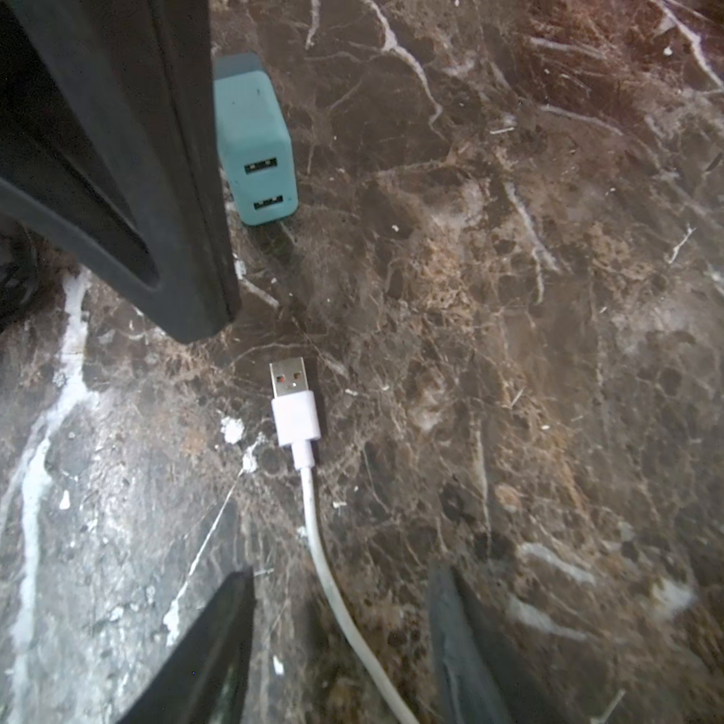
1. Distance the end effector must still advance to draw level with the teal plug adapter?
about 101mm
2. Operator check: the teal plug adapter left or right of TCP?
left
